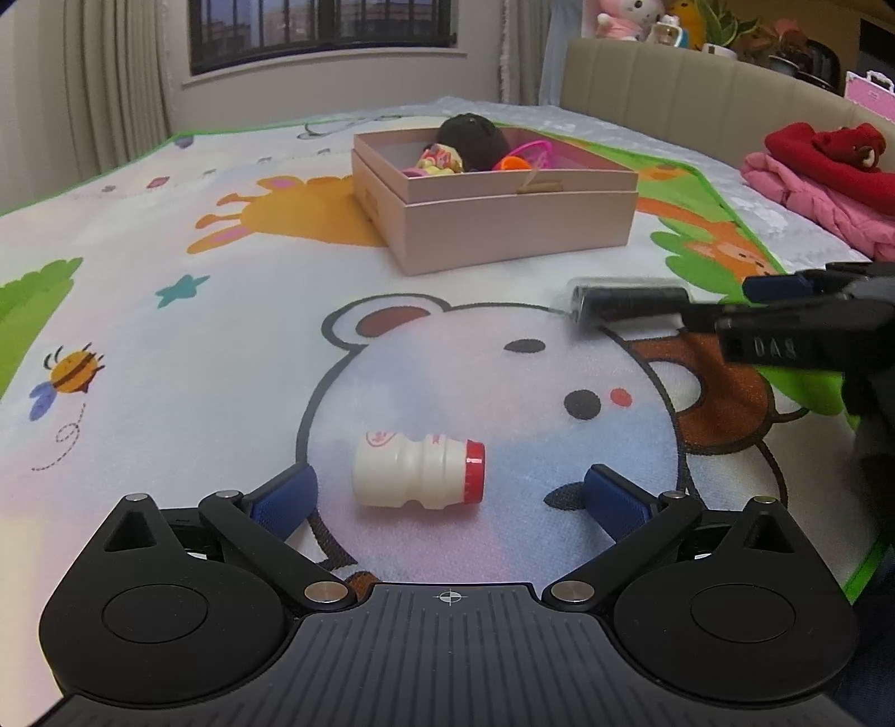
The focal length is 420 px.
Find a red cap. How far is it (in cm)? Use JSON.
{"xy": [475, 472], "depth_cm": 13.0}
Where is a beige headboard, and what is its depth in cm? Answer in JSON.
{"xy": [672, 95], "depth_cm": 94.2}
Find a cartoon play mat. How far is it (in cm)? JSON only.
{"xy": [168, 314], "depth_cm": 23.5}
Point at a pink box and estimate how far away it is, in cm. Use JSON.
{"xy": [504, 224], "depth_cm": 27.3}
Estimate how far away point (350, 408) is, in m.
0.180
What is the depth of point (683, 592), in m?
0.054
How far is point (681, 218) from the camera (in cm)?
39.8
